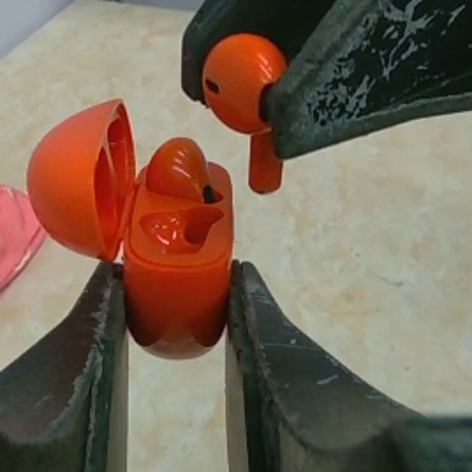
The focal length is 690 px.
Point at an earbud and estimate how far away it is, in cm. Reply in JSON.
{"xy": [178, 164], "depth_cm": 13.7}
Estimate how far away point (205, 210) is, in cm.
13.3
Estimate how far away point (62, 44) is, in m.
0.845
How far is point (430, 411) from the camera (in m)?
0.422
